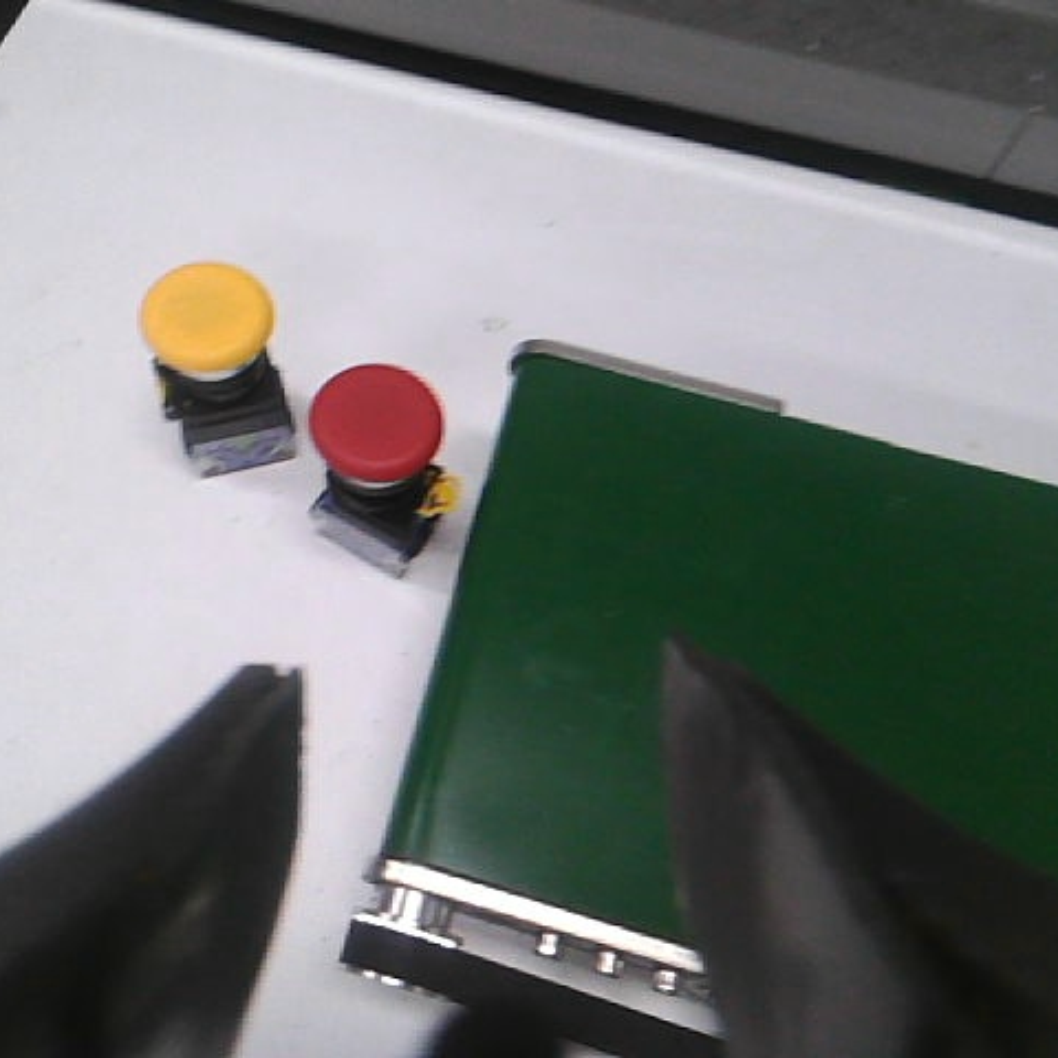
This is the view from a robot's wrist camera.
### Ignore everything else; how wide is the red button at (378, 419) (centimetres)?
3.7 cm

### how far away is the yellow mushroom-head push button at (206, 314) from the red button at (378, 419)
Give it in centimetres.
6.1 cm

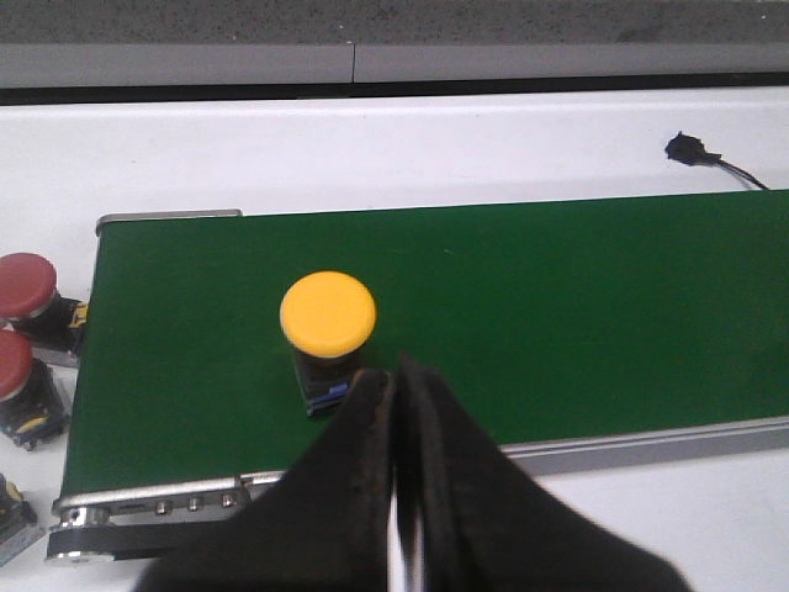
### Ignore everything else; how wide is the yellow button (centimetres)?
3.8 cm

